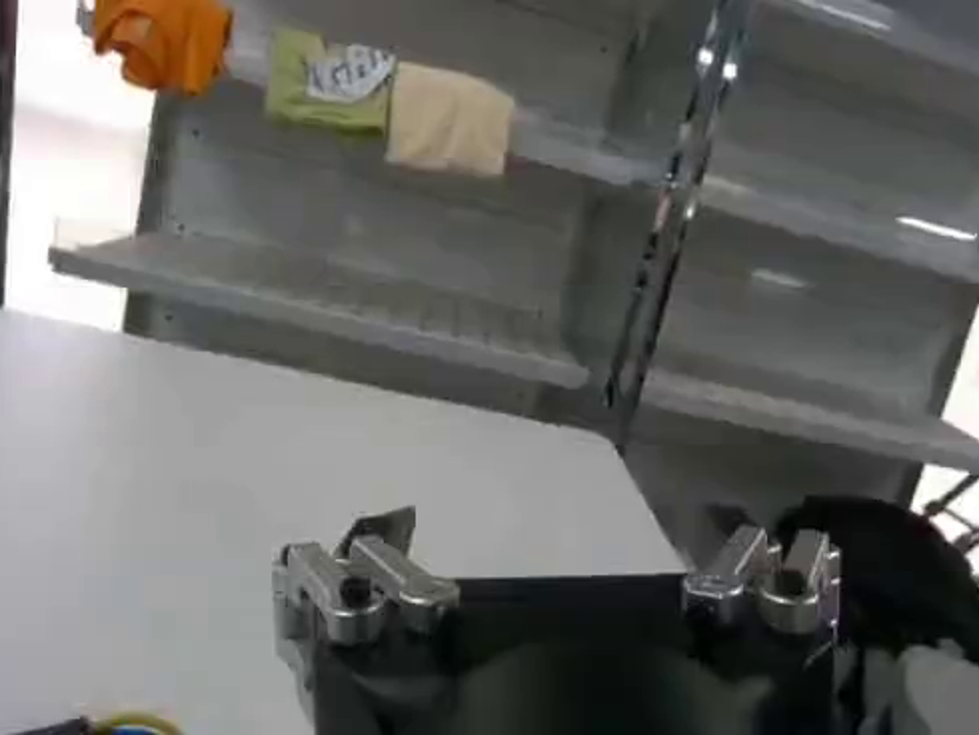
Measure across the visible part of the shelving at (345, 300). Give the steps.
Actual span ≈ 86.0 cm
Opposite edges: (99, 245), (565, 350)
Span in the image = √((565 - 99)² + (350 - 245)²) = 478 px
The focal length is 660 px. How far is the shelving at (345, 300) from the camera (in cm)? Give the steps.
Distance = focal length × actual span / span in the image = 660 × 86.0 / 478 = 118.7 cm
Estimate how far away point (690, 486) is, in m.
1.659
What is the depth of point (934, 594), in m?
1.181
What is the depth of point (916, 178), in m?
1.577
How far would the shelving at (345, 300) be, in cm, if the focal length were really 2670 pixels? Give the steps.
Distance = focal length × actual span / span in the image = 2670 × 86.0 / 478 = 480.4 cm
